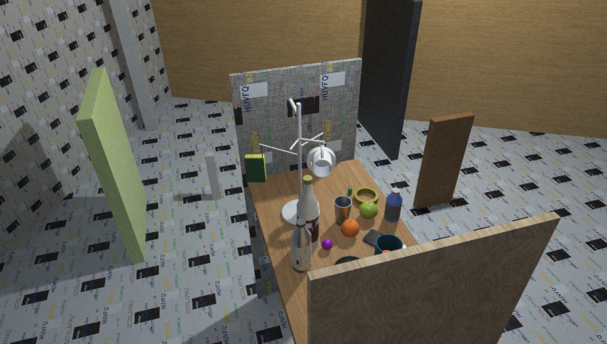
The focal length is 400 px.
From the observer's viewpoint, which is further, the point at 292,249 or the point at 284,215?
the point at 284,215

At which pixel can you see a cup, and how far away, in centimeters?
[342, 211], 147.4 centimeters

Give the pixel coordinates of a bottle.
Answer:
(301,247)

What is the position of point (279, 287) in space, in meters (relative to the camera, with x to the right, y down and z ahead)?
(-0.078, 0.373, 1.311)

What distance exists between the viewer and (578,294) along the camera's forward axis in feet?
7.811

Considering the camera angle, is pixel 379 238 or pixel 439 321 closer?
pixel 439 321

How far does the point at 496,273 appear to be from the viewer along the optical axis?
90.0 cm

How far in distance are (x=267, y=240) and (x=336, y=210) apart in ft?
0.904

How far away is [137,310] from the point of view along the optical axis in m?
2.328

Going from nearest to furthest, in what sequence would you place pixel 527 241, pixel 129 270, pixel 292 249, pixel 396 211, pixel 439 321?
pixel 527 241, pixel 439 321, pixel 292 249, pixel 396 211, pixel 129 270

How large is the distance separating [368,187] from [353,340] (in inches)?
33.88

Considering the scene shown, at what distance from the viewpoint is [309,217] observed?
1.332 metres

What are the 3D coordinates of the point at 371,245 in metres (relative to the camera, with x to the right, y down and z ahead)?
(0.245, 0.263, 1.446)

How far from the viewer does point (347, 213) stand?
1.489m

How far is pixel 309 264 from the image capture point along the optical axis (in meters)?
1.348

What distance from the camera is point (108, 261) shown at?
2.626 metres

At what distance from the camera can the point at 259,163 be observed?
1.442 metres

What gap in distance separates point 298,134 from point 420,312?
69.3 centimetres

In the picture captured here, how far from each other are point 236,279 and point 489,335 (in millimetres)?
1698
